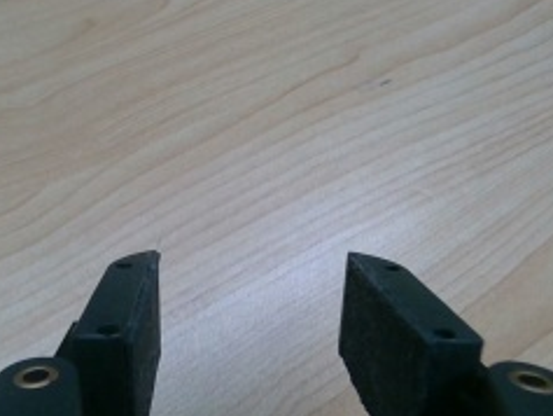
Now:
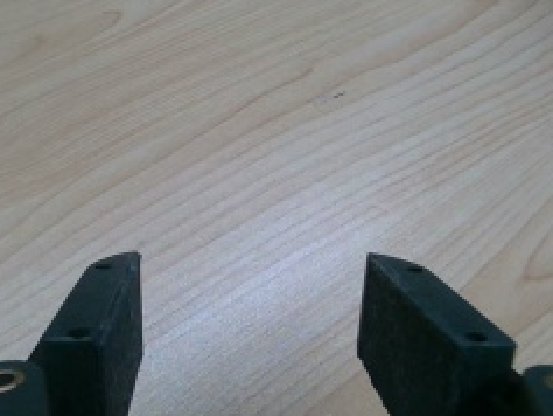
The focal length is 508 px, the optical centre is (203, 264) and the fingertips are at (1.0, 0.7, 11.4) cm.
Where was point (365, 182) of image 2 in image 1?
[410, 168]
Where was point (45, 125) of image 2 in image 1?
[95, 103]
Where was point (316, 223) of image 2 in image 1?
[359, 206]
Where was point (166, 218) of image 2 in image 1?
[211, 196]
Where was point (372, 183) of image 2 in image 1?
[417, 169]
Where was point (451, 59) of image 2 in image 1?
[502, 49]
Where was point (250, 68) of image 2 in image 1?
[297, 54]
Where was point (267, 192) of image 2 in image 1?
[311, 175]
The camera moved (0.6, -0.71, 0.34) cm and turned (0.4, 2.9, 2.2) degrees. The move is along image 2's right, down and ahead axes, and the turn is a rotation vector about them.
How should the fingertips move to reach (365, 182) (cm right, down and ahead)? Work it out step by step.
Same point in image 1: (410, 168)
Lens distortion: small
Without the rotation = (410, 168) rotated by (-0.4, -2.9, -2.2) degrees = (377, 166)
Parallax in y = 166 - 182 = -16 px
Pixels from centre = 166 - 264 = -98 px
Depth = (focal length · move down - pixels from centre · move ahead) / parallax = (508 · (-0.71) - (-98) · 0.34) / (-16) = (-360.68 - (-33.32)) / (-16) = -327.36 / (-16) = 20.5 cm
Right of the camera = (x - centre x) · depth / focal length = (365 - 203) · 20.5 / 508 = 6.5 cm
Down from the camera = (y - centre y) · depth / focal length = (182 - 264) · 20.5 / 508 = -3.3 cm
Offset = (right, down, depth) - fingertips = (6.5, -3.3, 20.5) - (1.0, 0.7, 11.4) = (5.5, -4.0, 9.1) cm
Between the fingers? no
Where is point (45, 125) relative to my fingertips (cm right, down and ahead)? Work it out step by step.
Same point in image 1: (95, 103)
Lens distortion: small
Without the rotation = (95, 103) rotated by (-0.4, -2.9, -2.2) degrees = (62, 110)
Parallax in x = 62 - 45 = 17 px
Pixels from centre = 62 - 203 = -141 px
Depth = (focal length · move right - pixels from centre · move ahead) / parallax = (508 · 0.6 - (-141) · 0.34) / 17 = (304.8 - (-47.94)) / 17 = 352.74 / 17 = 20.7 cm
Right of the camera = (x - centre x) · depth / focal length = (45 - 203) · 20.7 / 508 = -6.4 cm
Down from the camera = (y - centre y) · depth / focal length = (125 - 264) · 20.7 / 508 = -5.7 cm
Offset = (right, down, depth) - fingertips = (-6.4, -5.7, 20.7) - (1.0, 0.7, 11.4) = (-7.4, -6.4, 9.3) cm
Between the fingers? no
